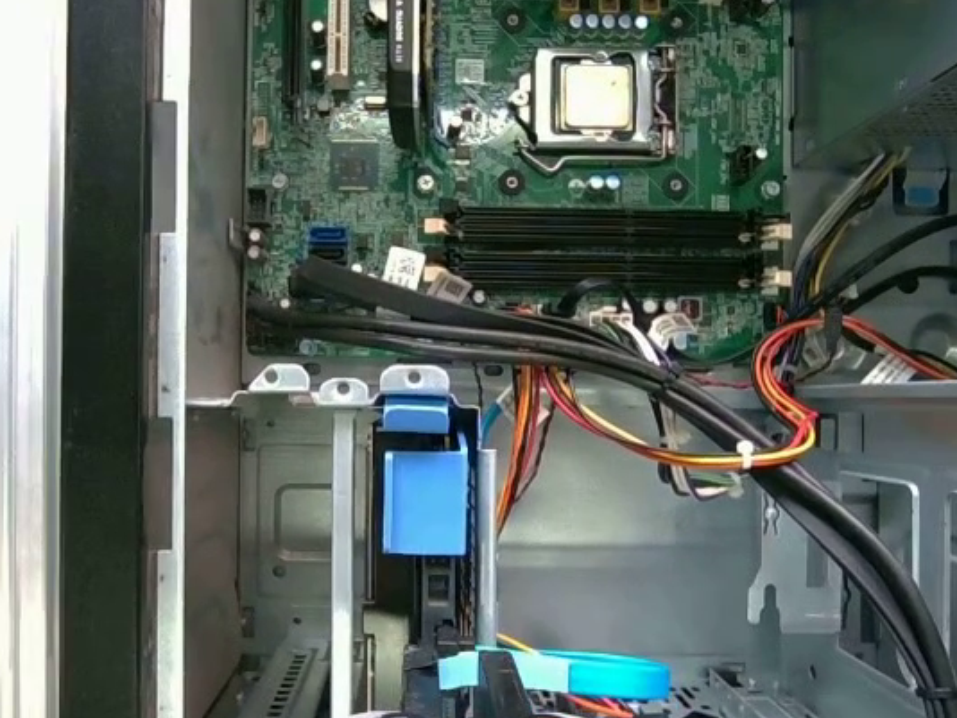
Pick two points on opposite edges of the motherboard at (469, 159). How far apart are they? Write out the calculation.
Physical size ≈ 24.6 cm
Edge pixels: (250, 159), (784, 159)
Size in the image = 784 - 250 = 534 px
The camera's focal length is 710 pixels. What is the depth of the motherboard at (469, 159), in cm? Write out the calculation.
Distance = focal length · physical size / size in the image = 710 · 24.6 / 534 = 32.7 cm
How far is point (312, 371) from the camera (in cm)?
32.6
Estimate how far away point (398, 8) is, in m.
0.255
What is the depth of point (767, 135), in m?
0.326
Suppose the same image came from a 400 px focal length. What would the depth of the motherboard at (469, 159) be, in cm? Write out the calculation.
Distance = focal length · physical size / size in the image = 400 · 24.6 / 534 = 18.4 cm
